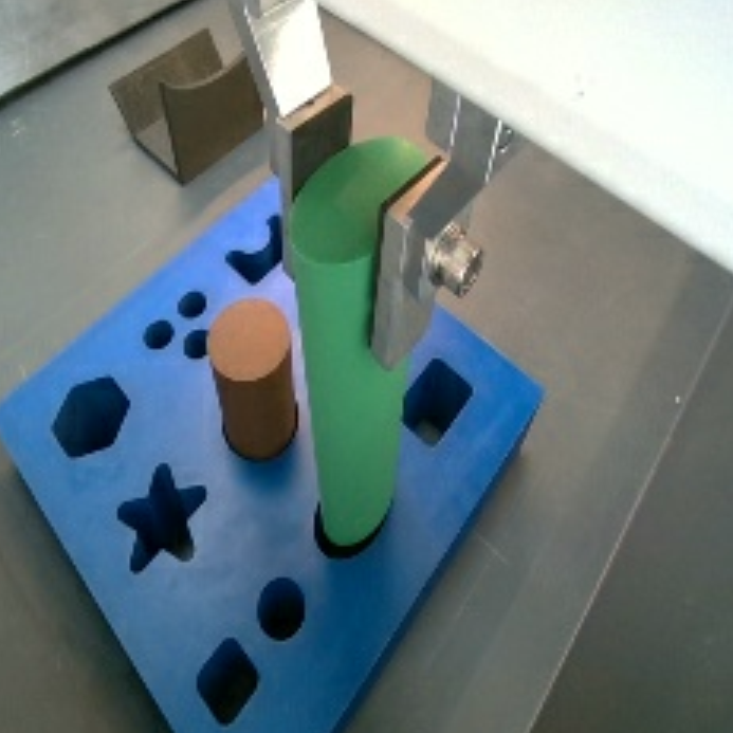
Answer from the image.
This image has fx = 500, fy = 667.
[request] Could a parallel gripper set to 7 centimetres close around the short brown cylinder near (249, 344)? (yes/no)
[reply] Yes.
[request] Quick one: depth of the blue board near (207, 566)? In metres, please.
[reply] ~0.243 metres.
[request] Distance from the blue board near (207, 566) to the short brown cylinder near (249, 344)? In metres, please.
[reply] ~0.084 metres.
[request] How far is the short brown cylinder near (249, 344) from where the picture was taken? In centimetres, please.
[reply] ~23.9 centimetres.
